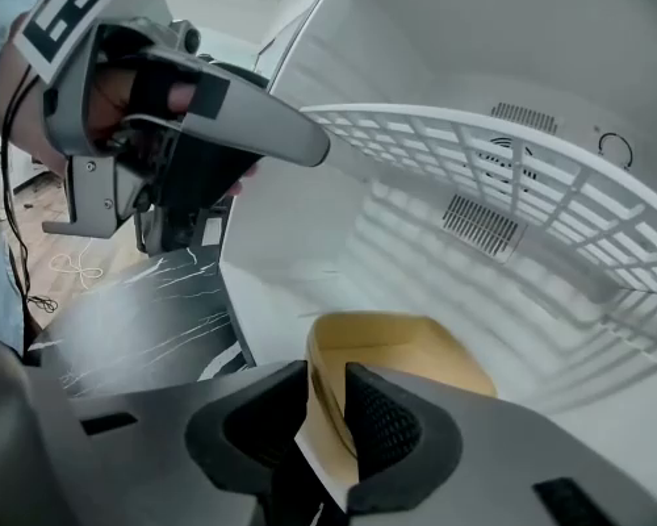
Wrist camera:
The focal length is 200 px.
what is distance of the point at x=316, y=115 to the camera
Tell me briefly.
Roughly 7.3 inches from the viewpoint.
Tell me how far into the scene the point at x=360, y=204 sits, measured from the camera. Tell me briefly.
Approximately 12.9 inches.
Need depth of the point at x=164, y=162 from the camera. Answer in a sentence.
I'd say 4.1 inches.
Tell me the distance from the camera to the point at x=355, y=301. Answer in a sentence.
I'd estimate 11.9 inches.
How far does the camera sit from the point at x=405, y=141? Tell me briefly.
Close to 6.1 inches.
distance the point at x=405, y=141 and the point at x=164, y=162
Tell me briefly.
Around 7.5 inches.
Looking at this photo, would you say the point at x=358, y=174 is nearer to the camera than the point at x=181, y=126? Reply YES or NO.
NO.
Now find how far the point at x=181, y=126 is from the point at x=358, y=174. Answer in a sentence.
I get 10.4 inches.
